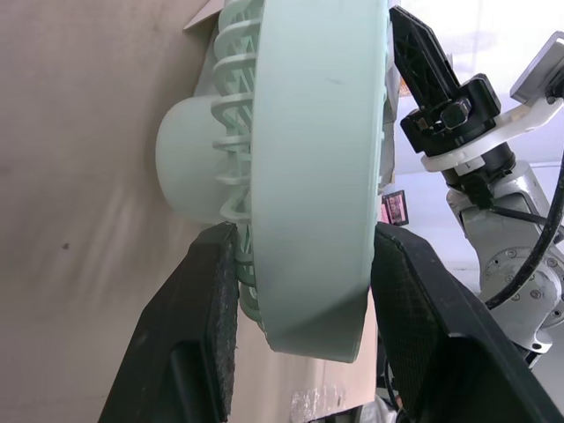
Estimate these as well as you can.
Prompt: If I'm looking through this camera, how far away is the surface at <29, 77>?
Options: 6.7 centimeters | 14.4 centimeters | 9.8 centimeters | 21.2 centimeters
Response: 9.8 centimeters

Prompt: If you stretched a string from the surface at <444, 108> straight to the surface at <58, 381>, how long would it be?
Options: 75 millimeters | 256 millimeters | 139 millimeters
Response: 256 millimeters

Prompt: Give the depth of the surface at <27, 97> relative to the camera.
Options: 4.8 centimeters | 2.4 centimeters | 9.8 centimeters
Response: 9.8 centimeters

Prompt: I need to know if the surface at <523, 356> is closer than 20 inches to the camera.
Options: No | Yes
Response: Yes

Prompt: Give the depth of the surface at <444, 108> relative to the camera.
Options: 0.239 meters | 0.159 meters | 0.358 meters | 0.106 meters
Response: 0.239 meters

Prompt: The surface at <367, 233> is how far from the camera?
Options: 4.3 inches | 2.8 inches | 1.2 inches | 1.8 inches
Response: 2.8 inches

